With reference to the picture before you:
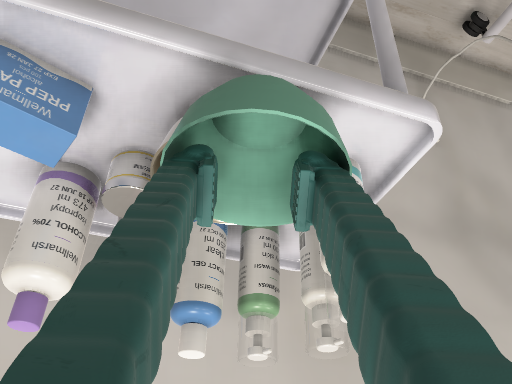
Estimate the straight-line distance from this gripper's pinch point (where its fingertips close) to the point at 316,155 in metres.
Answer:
0.04

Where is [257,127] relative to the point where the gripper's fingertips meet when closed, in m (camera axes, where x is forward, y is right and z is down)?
(0.028, 0.002, -0.042)

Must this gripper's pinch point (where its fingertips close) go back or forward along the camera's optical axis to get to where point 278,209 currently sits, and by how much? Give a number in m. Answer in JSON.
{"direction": "forward", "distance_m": 0.038}

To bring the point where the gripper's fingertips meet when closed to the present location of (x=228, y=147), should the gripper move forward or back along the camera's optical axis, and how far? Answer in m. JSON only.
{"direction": "forward", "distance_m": 0.041}

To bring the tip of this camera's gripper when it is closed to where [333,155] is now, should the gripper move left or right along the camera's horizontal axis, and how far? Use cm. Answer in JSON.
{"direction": "right", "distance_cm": 5.2}

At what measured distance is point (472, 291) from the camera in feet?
2.92

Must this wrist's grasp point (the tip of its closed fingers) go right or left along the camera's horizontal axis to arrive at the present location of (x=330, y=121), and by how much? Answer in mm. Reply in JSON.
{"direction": "right", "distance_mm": 45}

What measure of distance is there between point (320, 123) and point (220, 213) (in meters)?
0.12

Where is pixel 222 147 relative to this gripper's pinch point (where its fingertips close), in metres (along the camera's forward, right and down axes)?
(0.039, -0.024, -0.029)

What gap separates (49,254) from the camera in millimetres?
433

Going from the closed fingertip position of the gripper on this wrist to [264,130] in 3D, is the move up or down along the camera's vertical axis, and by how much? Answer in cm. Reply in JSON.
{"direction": "up", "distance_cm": 4.0}

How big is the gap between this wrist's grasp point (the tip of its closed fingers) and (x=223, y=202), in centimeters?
4.5

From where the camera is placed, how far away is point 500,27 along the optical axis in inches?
46.67

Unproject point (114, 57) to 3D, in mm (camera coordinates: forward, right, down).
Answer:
(386, -118, -112)

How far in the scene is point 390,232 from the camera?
17.3 centimetres

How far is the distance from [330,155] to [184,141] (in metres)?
0.10

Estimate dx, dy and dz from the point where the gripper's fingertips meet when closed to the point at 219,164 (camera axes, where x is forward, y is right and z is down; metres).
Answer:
(0.039, -0.026, -0.016)

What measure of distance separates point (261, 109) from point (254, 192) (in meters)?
0.11

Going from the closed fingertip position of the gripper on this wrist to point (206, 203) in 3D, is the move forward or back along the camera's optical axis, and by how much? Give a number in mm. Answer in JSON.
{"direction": "back", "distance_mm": 32}

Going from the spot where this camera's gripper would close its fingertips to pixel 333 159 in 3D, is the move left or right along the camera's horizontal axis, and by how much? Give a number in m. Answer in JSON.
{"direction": "right", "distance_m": 0.053}
